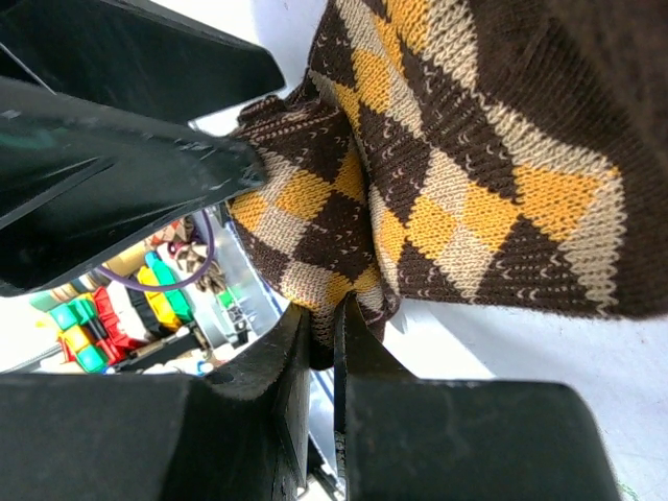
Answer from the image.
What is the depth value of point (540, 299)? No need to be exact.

around 7 centimeters

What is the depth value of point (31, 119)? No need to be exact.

around 9 centimeters

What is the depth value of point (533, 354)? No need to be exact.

around 10 centimeters

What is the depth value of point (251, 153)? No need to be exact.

around 10 centimeters

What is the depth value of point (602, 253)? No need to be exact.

around 6 centimeters

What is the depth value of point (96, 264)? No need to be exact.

around 12 centimeters

